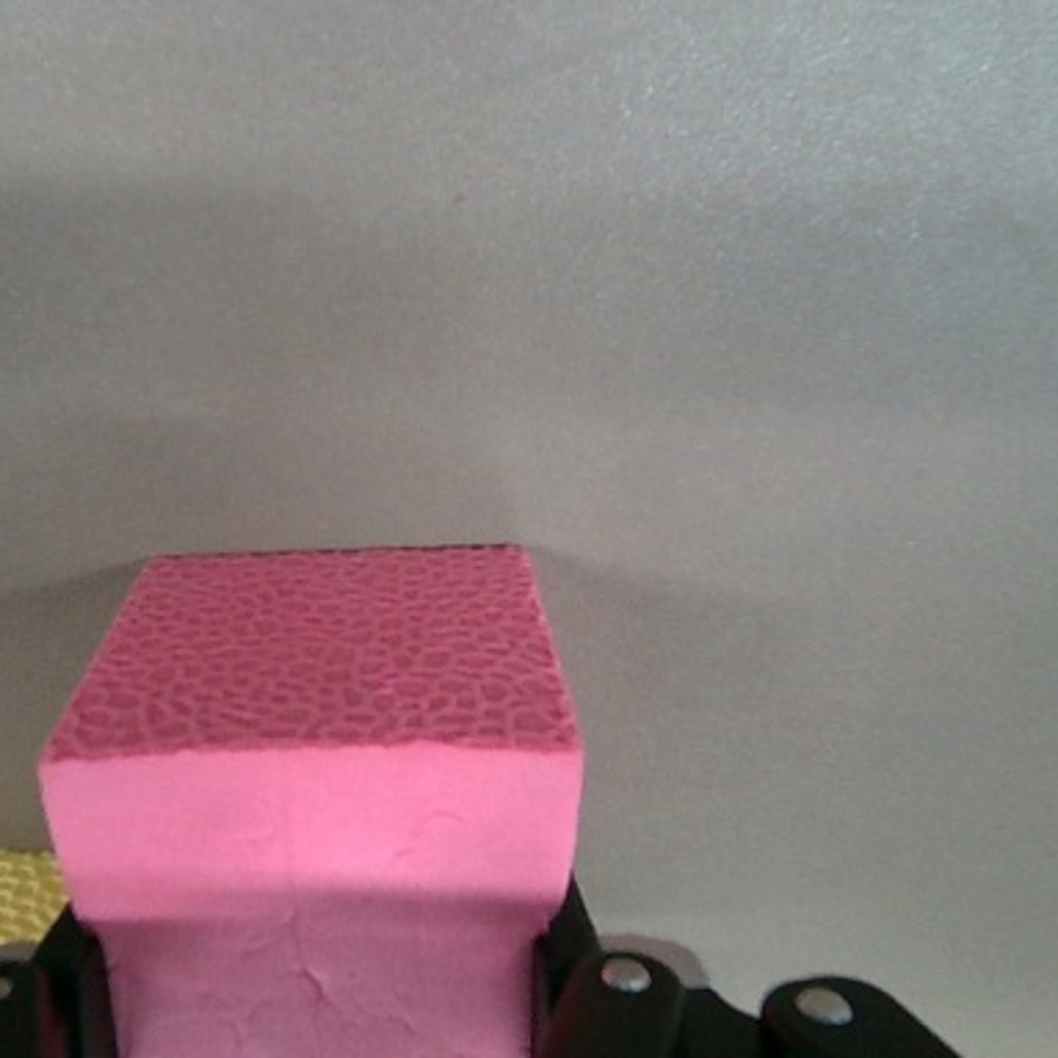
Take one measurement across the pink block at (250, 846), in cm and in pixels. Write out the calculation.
True span ≈ 5.8 cm
Opposite edges: (56, 846), (573, 846)
Span in pixels = 573 - 56 = 517 px
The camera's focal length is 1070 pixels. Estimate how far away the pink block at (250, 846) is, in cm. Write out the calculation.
Depth = focal length × true span / span in pixels = 1070 × 5.8 / 517 = 12.0 cm
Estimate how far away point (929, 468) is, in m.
0.170
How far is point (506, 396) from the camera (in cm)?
16.4
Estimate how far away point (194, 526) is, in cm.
16.9
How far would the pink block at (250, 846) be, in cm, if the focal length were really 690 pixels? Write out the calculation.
Depth = focal length × true span / span in pixels = 690 × 5.8 / 517 = 7.7 cm
